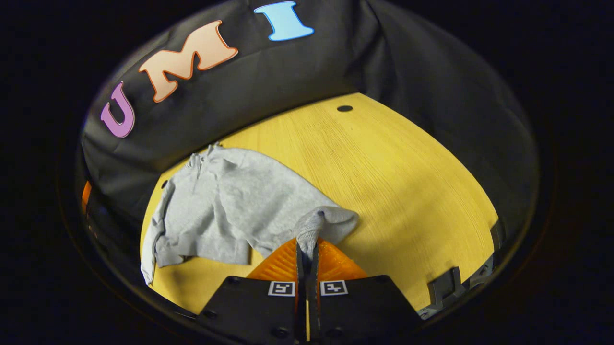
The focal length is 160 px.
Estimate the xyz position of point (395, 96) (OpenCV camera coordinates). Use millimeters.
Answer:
(415, -432, 548)

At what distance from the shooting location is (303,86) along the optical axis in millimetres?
487

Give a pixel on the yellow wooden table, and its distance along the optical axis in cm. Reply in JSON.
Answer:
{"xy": [393, 182], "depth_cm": 25.0}

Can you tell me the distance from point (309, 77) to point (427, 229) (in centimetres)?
61.0

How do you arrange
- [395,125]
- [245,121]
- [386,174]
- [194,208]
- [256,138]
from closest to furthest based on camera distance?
[386,174], [194,208], [395,125], [256,138], [245,121]

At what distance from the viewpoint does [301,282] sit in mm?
73

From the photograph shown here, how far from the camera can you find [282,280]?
74mm

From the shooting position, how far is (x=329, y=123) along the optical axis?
0.426 metres

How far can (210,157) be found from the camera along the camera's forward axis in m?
0.449

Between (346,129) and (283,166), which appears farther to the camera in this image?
(346,129)

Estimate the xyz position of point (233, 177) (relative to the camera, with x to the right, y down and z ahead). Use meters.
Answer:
(-0.166, 0.002, 0.322)

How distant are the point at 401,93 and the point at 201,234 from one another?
3.094ft

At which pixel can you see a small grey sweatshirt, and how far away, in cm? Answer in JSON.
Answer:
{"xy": [230, 206], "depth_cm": 26.8}

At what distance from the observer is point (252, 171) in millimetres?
333

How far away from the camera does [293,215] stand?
244mm

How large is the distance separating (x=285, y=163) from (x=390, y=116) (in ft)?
1.146

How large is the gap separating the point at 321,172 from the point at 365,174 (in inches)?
3.43

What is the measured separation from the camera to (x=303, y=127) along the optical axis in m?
0.448

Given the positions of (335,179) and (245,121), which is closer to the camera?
(335,179)
